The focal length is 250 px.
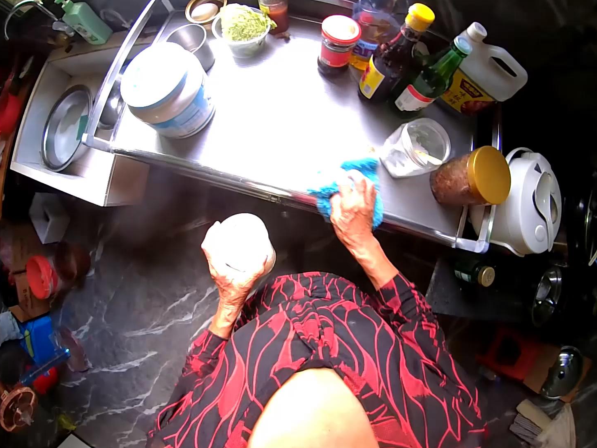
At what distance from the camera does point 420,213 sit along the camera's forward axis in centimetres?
47.5

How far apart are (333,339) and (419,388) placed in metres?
0.118

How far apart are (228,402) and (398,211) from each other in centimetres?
43.6

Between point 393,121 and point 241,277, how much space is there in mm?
408

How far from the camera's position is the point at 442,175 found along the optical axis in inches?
16.69

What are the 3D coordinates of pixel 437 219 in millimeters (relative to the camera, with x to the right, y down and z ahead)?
(290, -9, 473)

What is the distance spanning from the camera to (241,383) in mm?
216

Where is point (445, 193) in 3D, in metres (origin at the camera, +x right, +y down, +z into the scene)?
(0.280, -0.057, 0.423)

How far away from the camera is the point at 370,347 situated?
25.9cm

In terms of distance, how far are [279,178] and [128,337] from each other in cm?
169.2

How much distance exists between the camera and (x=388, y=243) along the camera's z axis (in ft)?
4.058

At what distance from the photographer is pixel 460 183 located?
36.7 cm

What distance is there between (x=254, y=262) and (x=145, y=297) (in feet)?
4.612

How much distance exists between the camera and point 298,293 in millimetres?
447

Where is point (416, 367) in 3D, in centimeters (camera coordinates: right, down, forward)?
(14.2, 17.1, 24.2)

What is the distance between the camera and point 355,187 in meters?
0.418

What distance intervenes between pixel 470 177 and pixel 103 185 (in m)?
0.816

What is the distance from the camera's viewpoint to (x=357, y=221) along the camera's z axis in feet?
1.341
